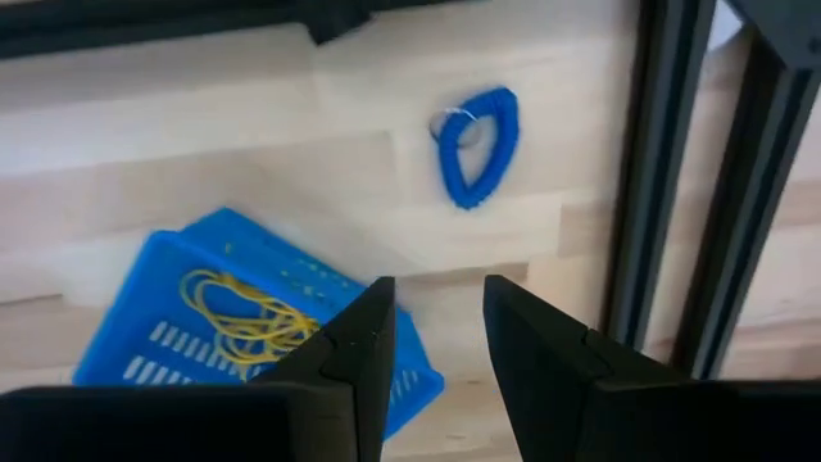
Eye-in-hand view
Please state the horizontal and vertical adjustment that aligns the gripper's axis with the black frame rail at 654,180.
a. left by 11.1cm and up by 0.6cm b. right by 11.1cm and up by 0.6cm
b. right by 11.1cm and up by 0.6cm
